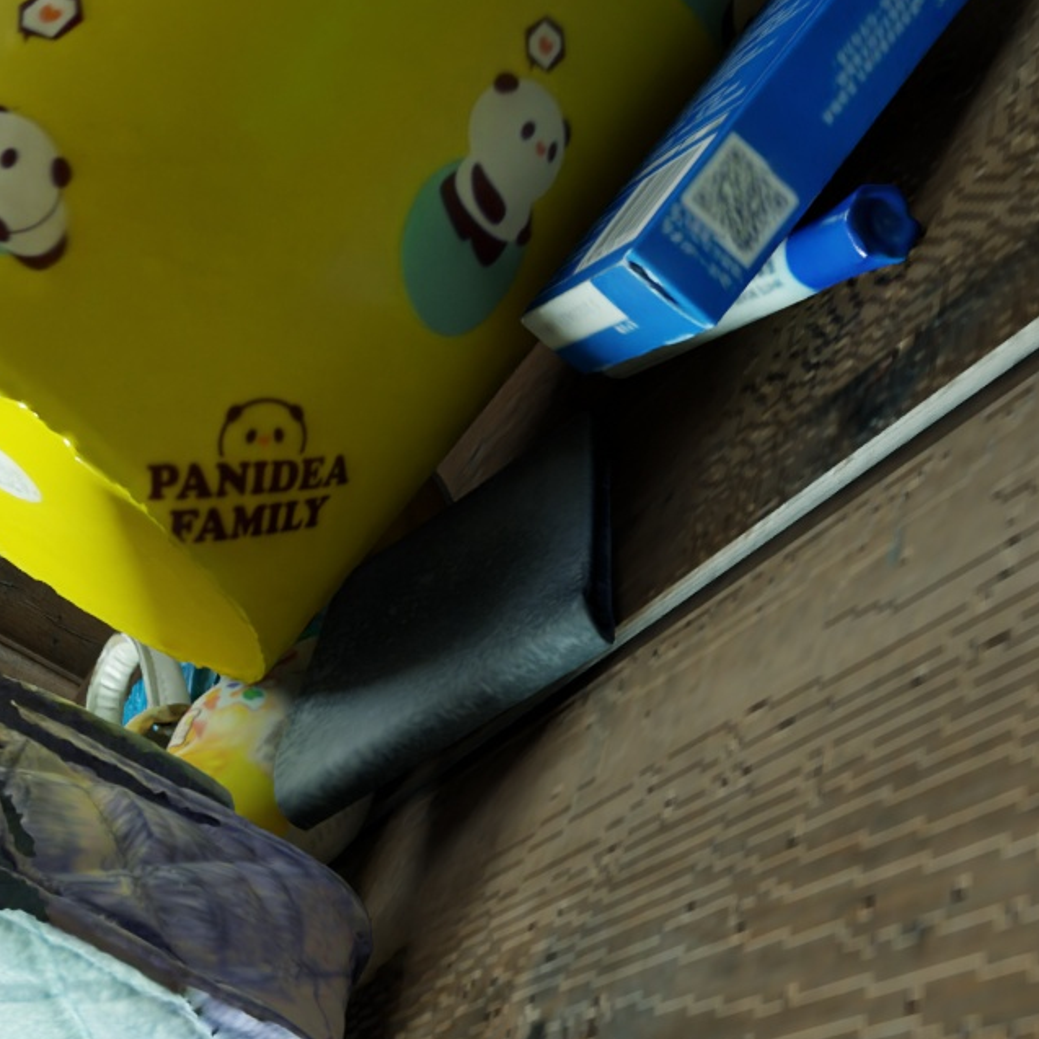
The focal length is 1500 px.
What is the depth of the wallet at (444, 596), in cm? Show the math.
Edges: (274, 760), (608, 530)
True size ≈ 10.8 cm
Size in the image = sqrt((608 - 274)^2 + (760 - 530)^2) = 406 px
Depth = focal length * true size / size in the image = 1500 * 10.8 / 406 = 39.9 cm
